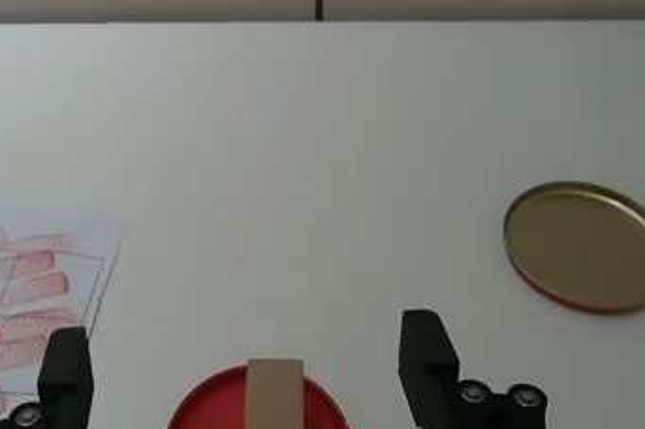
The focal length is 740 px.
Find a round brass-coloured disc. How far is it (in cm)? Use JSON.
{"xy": [589, 245], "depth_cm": 30.6}
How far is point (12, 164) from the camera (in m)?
0.363
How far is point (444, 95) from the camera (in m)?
0.381
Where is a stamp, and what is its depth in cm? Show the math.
Pixel: (275, 424)
Endpoints: (244, 425), (302, 426)
Size in the image = √((302 − 244)² + (426 − 425)²) = 58 px
True size ≈ 1.7 cm
Depth = focal length × true size ÷ size in the image = 740 × 1.7 ÷ 58 = 21.7 cm
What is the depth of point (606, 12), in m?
0.421
